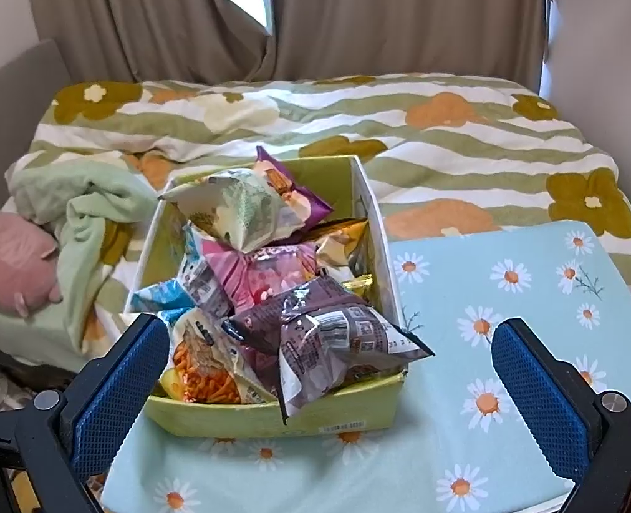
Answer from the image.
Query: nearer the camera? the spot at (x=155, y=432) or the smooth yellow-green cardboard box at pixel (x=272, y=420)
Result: the smooth yellow-green cardboard box at pixel (x=272, y=420)
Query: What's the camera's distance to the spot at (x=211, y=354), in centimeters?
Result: 28.2 cm
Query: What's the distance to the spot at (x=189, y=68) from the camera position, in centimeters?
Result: 140.6 cm
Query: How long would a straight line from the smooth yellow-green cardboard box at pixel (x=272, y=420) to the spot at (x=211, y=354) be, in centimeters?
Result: 7.8 cm
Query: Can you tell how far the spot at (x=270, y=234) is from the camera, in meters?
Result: 0.373 m
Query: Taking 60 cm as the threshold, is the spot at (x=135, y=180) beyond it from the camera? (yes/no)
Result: yes
